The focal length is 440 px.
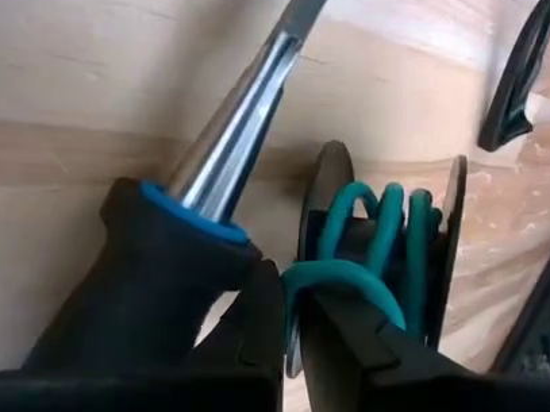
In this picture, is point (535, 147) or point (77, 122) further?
point (535, 147)

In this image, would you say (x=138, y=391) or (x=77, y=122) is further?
(x=77, y=122)

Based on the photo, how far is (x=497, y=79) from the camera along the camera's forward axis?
0.627 feet

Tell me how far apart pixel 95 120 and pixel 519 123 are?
0.661 ft

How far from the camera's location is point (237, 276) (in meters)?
0.084

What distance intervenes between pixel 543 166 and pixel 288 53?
26.6cm

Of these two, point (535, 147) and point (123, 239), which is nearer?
point (123, 239)

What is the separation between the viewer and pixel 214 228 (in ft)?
0.265

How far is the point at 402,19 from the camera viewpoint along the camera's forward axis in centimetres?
13.0

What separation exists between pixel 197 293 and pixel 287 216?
0.056 meters

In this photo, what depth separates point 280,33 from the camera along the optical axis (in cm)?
8.8

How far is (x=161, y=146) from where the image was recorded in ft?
0.300

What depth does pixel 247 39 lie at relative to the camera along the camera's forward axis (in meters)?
0.095

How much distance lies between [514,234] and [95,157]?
0.307m

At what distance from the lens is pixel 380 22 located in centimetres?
12.3

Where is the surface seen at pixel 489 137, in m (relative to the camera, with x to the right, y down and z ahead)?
(0.095, -0.031, 0.202)

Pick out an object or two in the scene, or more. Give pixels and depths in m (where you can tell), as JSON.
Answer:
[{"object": "black cord", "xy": [526, 58]}, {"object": "teal-green cord", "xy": [384, 234]}, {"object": "screwdriver", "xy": [206, 173], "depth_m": 0.080}]

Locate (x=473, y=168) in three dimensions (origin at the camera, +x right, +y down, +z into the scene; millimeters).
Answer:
(93, -18, 214)
